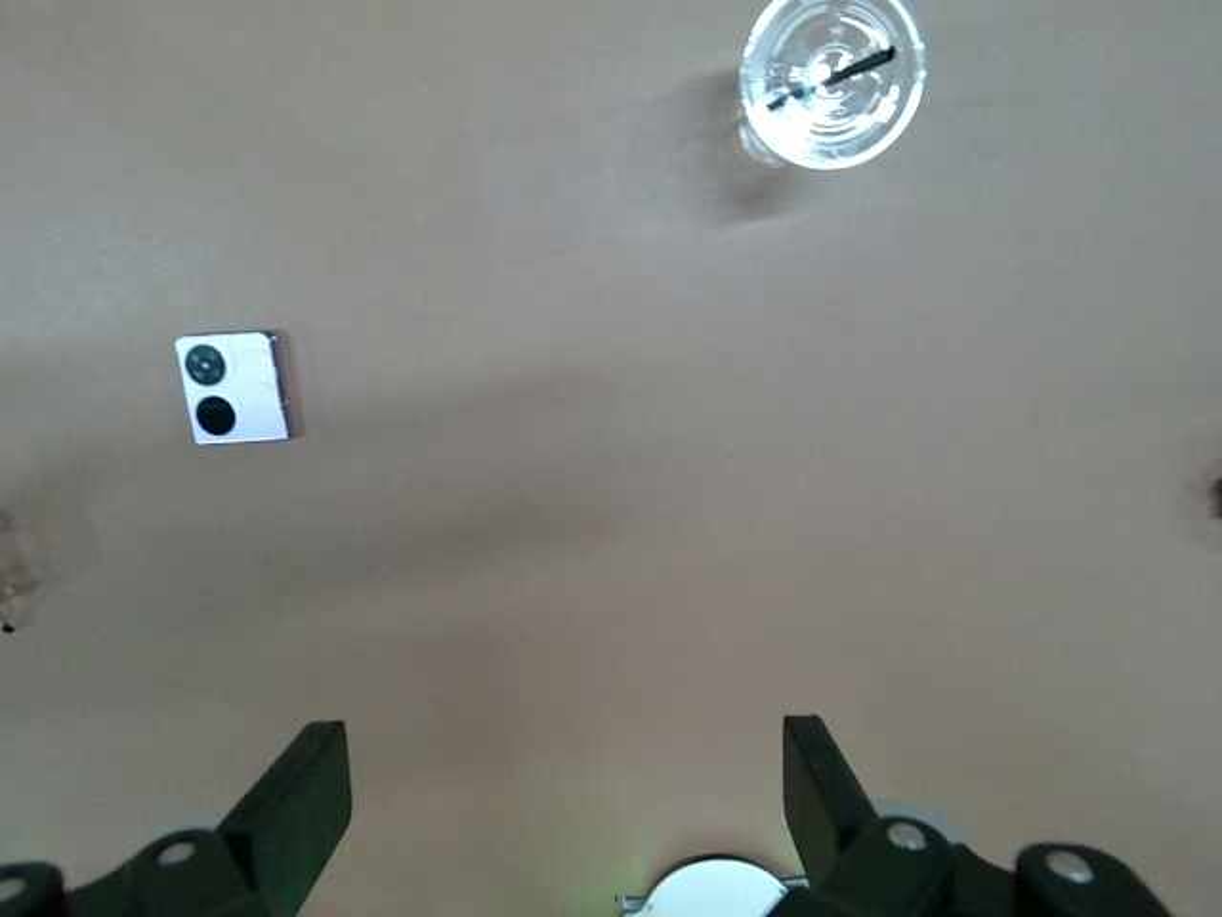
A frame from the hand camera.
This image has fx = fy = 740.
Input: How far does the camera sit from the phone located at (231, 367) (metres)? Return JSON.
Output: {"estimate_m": 0.562}
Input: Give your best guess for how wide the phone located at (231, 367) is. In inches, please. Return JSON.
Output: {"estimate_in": 3.0}
